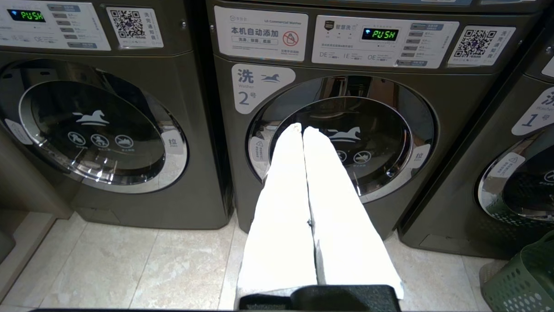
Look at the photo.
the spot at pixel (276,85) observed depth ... 71.8 cm
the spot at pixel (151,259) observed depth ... 124.0 cm
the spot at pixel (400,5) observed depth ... 55.8 cm
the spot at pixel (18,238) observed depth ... 126.0 cm
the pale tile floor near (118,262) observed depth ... 123.2 cm
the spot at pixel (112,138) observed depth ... 91.2 cm
